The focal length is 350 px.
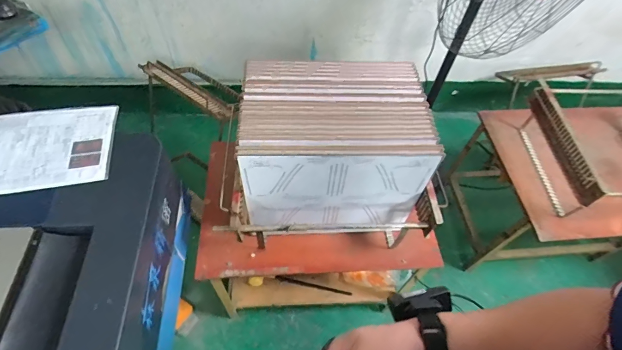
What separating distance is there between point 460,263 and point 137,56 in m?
1.695

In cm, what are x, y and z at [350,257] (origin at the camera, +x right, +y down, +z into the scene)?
(10.8, 22.4, 94.3)

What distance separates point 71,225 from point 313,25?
123.7cm

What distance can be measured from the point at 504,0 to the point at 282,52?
0.944 metres

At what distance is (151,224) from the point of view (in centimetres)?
67.0

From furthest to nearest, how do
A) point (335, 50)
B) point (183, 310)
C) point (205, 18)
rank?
point (335, 50) > point (205, 18) > point (183, 310)

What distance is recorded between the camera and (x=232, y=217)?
75.7 cm

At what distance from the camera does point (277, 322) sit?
1.325 meters

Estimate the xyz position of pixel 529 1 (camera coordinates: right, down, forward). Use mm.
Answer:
(536, -426, 843)

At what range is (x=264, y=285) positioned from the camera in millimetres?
1254

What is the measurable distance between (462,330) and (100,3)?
5.338 feet

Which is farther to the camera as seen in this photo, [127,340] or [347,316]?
[347,316]

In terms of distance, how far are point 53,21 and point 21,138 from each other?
3.125 ft

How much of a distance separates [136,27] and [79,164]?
990mm

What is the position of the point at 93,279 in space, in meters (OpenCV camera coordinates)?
(-0.360, 0.174, 0.573)

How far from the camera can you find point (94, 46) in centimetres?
148.2

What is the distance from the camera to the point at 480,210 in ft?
5.752

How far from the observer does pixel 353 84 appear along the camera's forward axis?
0.807m

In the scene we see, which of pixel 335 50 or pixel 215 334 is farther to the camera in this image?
pixel 335 50

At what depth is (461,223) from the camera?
1533 millimetres

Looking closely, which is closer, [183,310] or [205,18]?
[183,310]

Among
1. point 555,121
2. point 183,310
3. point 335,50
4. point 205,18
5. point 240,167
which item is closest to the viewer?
point 240,167

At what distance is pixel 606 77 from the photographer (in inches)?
61.10
